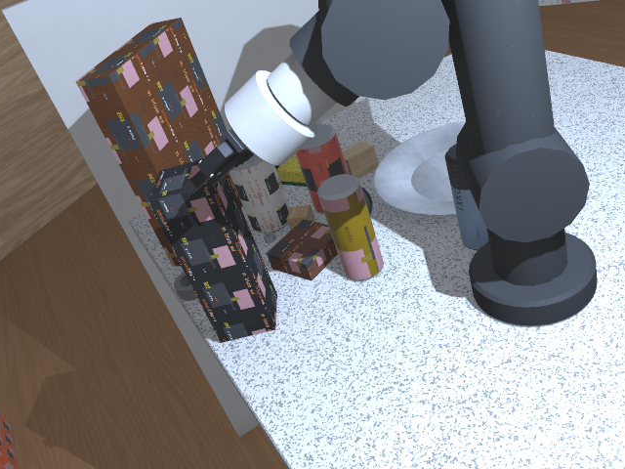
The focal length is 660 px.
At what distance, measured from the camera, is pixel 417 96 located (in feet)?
4.066

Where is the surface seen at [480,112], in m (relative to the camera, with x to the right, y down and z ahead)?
(0.154, -0.111, 0.595)

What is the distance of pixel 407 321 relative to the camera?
75.8cm

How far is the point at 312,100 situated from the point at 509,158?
185 millimetres

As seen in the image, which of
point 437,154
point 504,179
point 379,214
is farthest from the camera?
point 437,154

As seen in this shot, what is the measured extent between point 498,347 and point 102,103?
568 millimetres

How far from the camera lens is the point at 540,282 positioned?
0.693 metres

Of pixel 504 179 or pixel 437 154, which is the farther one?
pixel 437 154

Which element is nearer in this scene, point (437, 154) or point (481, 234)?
point (481, 234)

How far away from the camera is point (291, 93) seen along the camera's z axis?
1.900 feet

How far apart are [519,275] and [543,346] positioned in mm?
78

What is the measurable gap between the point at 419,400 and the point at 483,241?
0.239 metres

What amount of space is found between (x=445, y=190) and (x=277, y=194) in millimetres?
246

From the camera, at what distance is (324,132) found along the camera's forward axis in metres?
0.942

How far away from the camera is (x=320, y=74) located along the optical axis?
55.9cm

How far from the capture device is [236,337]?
82.0 cm

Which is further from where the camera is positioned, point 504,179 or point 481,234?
point 481,234

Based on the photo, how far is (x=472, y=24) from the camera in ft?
1.789

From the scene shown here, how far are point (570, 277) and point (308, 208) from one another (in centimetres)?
40.1

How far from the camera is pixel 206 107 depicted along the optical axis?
1.004 m

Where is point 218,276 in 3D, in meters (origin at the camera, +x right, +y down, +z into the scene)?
(-0.109, 0.048, 0.765)

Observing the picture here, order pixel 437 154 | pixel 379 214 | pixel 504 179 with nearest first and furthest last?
1. pixel 504 179
2. pixel 379 214
3. pixel 437 154

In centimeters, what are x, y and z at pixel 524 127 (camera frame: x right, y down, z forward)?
(19.3, -9.7, 59.1)
